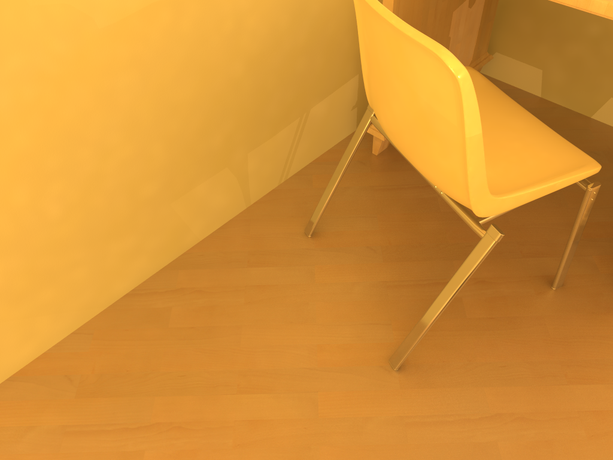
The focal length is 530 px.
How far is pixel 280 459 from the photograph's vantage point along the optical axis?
1.19m

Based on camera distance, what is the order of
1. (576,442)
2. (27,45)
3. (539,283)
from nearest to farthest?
(27,45) → (576,442) → (539,283)

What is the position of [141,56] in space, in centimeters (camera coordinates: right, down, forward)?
(-36, -38, 116)

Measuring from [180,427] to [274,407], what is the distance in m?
0.22

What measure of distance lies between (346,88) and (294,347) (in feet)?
2.93

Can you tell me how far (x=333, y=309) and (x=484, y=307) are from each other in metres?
0.41

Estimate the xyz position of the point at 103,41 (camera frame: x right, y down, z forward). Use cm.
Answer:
(-41, -38, 108)

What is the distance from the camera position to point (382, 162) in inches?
72.3

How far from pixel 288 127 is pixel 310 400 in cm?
83

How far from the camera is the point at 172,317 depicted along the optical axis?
57.1 inches

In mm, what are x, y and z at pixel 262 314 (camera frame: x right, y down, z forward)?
(-120, 229, 1447)

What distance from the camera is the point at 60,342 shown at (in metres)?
1.42

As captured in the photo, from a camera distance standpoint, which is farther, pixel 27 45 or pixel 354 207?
pixel 354 207

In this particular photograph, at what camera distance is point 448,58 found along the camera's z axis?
833 millimetres

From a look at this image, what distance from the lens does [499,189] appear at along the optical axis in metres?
1.14

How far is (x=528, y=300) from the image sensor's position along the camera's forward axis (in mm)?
1436

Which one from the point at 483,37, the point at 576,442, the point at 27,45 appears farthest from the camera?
the point at 483,37

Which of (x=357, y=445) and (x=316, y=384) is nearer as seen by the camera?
(x=357, y=445)

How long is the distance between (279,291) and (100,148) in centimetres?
61

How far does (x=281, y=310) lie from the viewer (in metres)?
1.45

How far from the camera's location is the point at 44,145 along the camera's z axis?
110 centimetres

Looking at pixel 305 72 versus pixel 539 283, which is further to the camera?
pixel 305 72

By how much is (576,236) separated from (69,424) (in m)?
1.29
